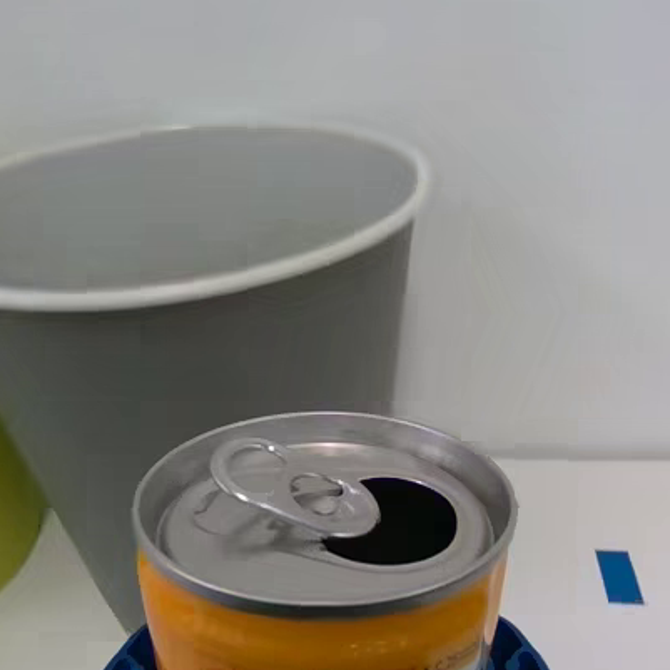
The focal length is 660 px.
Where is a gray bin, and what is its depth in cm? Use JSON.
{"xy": [177, 353], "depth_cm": 19.9}
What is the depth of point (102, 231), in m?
0.343
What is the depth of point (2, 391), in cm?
23.0
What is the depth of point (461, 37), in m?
0.314
